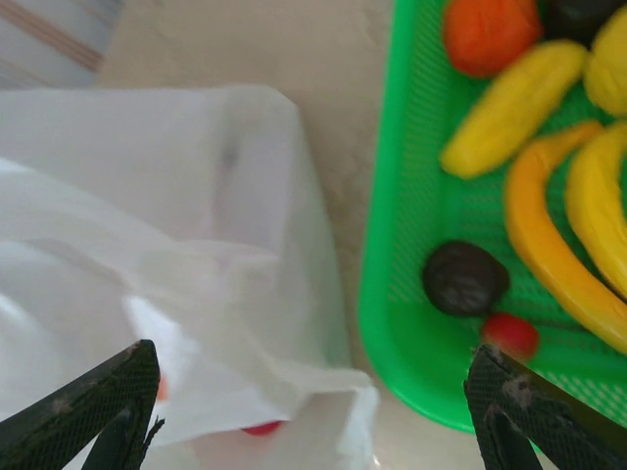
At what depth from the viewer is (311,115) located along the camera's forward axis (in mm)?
417

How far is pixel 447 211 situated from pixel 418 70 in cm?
11.6

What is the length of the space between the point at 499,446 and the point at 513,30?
0.953ft

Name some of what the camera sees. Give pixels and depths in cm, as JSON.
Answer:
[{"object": "long yellow fruit", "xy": [509, 109], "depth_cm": 28.0}, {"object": "small red fruit", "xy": [509, 336], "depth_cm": 26.5}, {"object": "orange fruit", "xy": [490, 33], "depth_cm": 28.0}, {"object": "dark round fruit", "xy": [465, 279], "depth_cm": 26.8}]

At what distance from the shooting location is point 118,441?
0.081m

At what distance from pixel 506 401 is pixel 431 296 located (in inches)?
8.21

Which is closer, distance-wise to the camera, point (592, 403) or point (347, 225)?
point (592, 403)

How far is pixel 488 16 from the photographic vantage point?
27.8 cm

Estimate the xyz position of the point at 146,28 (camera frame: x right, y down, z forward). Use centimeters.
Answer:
(-25.1, -31.1, 58.3)

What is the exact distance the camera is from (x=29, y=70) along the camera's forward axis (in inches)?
24.07

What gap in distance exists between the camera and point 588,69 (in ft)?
0.881

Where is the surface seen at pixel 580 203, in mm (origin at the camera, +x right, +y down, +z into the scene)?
(182, -20, 259)

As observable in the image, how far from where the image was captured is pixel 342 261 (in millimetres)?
369

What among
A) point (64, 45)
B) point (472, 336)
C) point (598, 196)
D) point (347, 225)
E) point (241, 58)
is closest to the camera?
point (598, 196)

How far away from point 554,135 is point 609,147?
0.037 m

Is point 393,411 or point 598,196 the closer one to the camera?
point 598,196

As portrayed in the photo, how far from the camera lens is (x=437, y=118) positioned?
315 millimetres

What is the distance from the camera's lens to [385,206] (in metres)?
0.261
